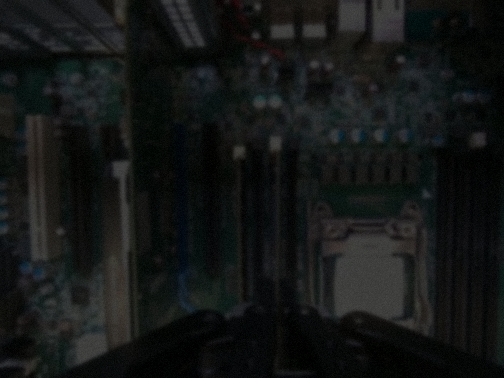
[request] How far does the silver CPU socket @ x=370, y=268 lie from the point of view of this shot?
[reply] 18.8 cm
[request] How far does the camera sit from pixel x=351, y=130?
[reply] 18.7 cm
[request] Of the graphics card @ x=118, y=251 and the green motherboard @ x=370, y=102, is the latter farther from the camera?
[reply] Yes
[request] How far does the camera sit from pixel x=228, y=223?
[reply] 19.4 cm
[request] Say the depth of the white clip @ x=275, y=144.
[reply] 17.3 cm
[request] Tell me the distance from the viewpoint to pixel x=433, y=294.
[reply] 19.4 cm
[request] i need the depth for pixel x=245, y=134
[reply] 19.0 cm
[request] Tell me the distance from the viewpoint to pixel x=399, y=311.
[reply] 18.9 cm
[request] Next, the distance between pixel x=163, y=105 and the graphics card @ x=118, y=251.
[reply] 7.7 cm
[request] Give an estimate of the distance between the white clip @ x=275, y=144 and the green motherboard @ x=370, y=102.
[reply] 6.8 cm
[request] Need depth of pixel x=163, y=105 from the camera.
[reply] 15.9 cm
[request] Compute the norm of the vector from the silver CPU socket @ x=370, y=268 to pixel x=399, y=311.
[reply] 3.3 cm
